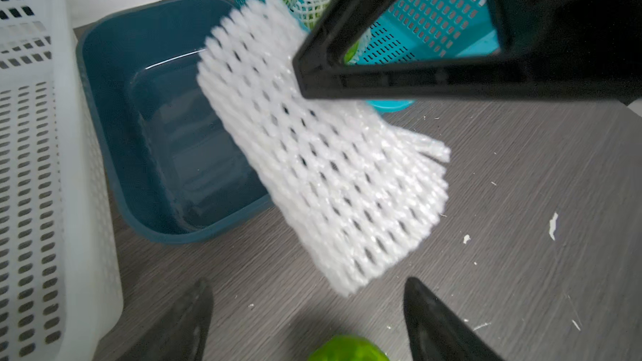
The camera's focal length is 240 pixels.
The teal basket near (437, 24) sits fifteen inches from the gripper's fingertips.
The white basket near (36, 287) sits nine inches from the gripper's fingertips.
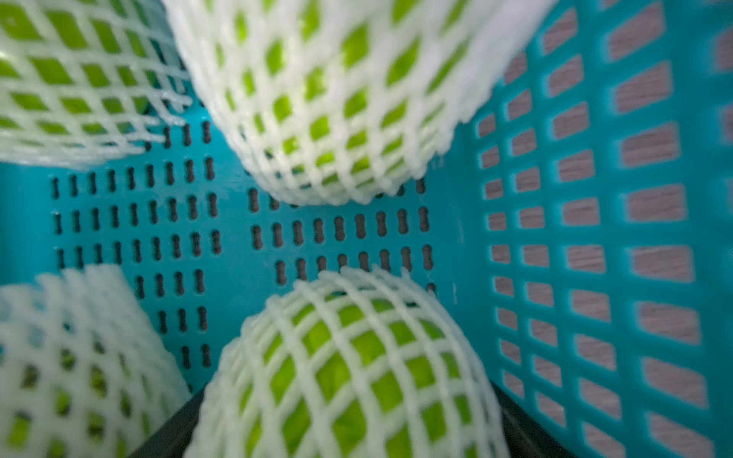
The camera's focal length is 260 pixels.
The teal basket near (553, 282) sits three inches from the gripper's fingertips.
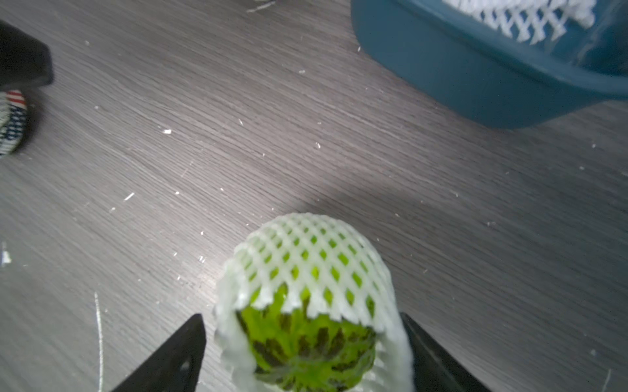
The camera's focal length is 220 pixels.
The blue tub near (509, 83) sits five inches from the gripper's fingertips.
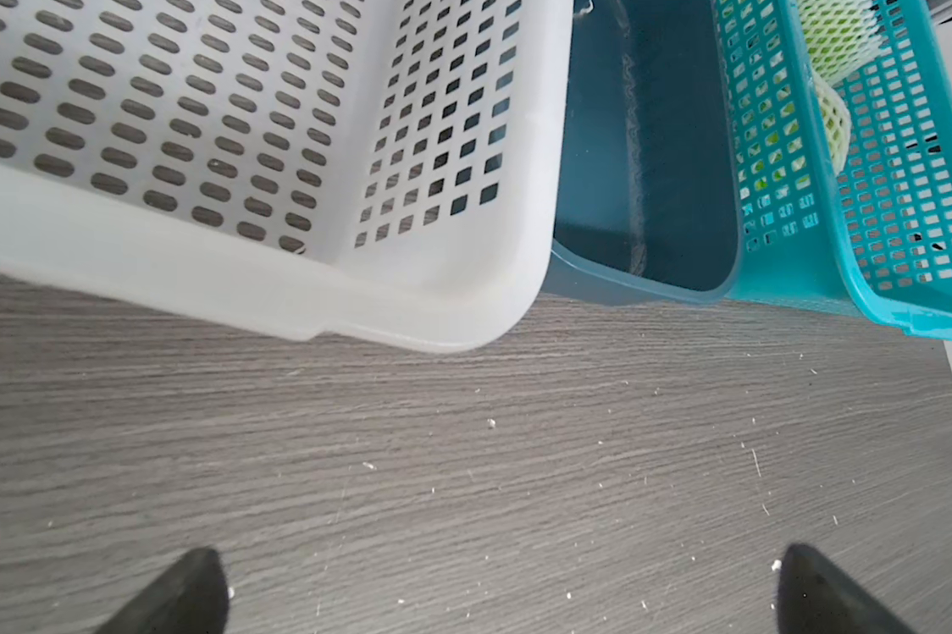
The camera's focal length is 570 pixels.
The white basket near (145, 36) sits nine inches from the gripper's fingertips.
